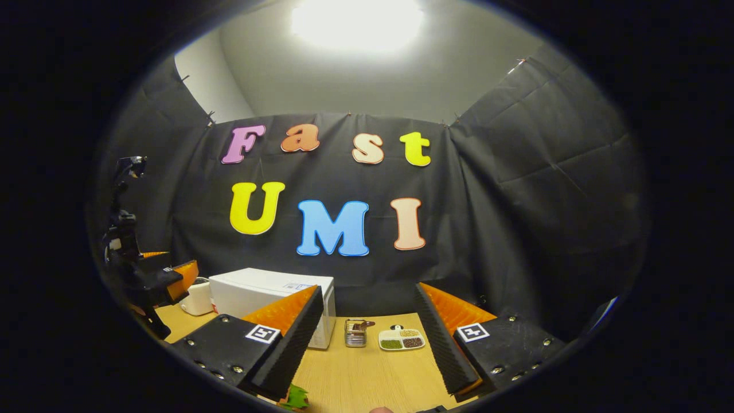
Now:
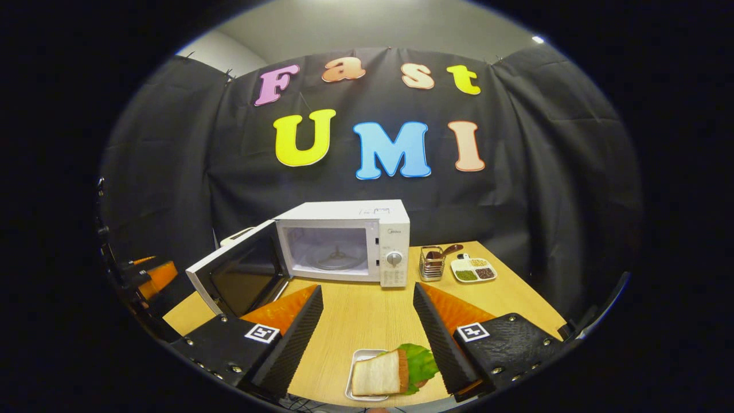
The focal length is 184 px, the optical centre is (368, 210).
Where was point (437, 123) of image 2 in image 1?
[379, 201]
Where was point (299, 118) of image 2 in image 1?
[254, 187]
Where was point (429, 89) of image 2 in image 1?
[377, 164]
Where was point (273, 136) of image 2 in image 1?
[230, 200]
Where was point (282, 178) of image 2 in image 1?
[234, 240]
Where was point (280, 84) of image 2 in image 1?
[246, 144]
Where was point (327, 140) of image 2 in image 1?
[273, 214]
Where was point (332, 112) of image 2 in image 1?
[282, 186]
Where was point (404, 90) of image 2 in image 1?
[352, 165]
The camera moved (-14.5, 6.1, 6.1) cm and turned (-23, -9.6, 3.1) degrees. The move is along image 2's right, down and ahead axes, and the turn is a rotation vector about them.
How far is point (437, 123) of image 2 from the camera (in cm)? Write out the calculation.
Same point in image 1: (379, 201)
Lens distortion: too large to triangulate
Estimated depth: about 77.0 cm
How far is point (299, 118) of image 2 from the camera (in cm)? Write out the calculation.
Same point in image 1: (254, 187)
Lens distortion: too large to triangulate
Estimated depth: about 76.8 cm
